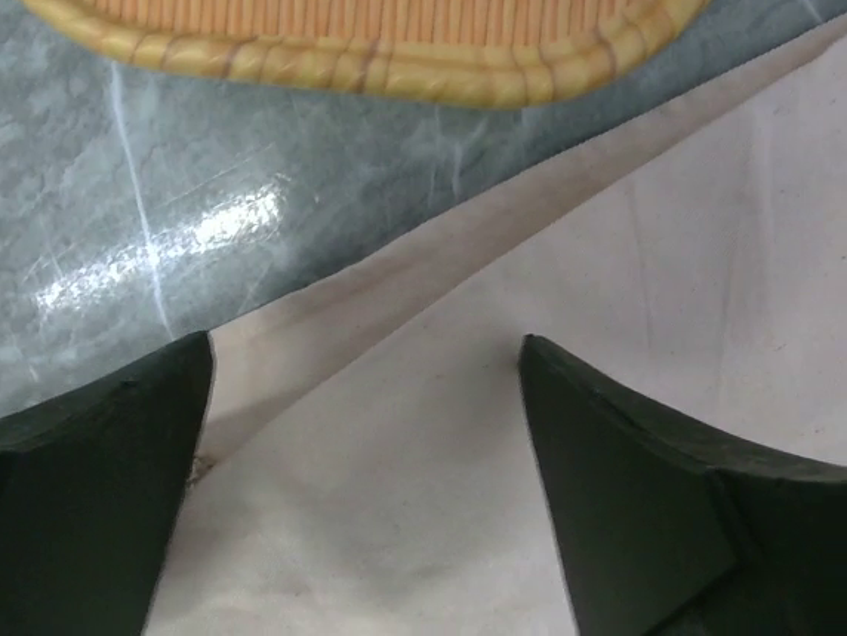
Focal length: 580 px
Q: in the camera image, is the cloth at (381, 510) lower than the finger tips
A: yes
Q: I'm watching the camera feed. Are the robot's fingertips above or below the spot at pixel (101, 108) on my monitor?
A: below
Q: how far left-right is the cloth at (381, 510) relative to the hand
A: right 0.4 centimetres
